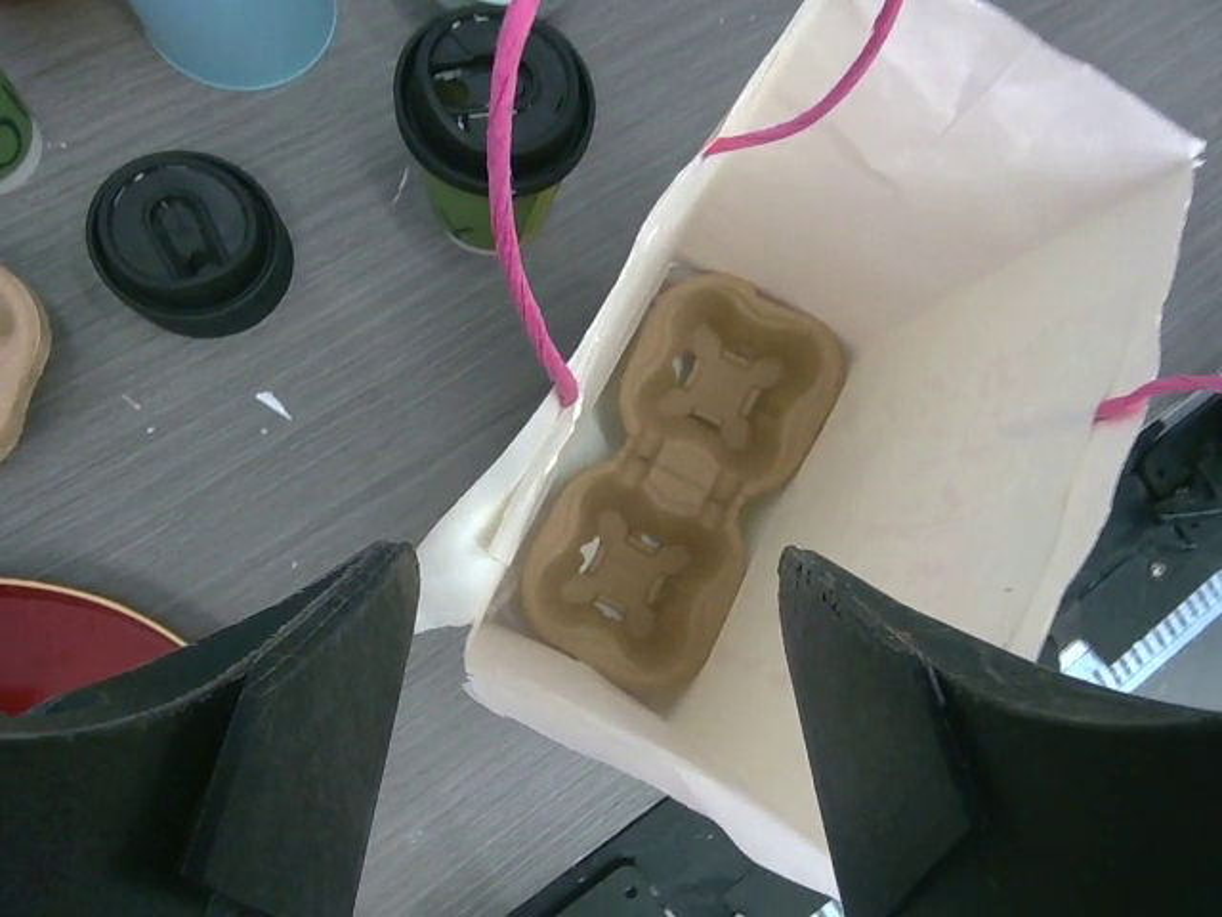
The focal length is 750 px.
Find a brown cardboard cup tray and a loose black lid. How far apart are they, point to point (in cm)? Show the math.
Brown cardboard cup tray: at (671, 478), depth: about 39.3 cm
Loose black lid: at (186, 239), depth: about 36.4 cm
Offset in the image plane: about 26.7 cm
Depth offset = 39.3 - 36.4 = 2.9 cm
Straight-line distance = sqrt(offset in the image plane^2 + depth offset^2) = sqrt(26.7^2 + 2.9^2) = 26.9 cm
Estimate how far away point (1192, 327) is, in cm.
52.6
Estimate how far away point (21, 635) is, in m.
0.36
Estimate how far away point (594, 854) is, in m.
0.41
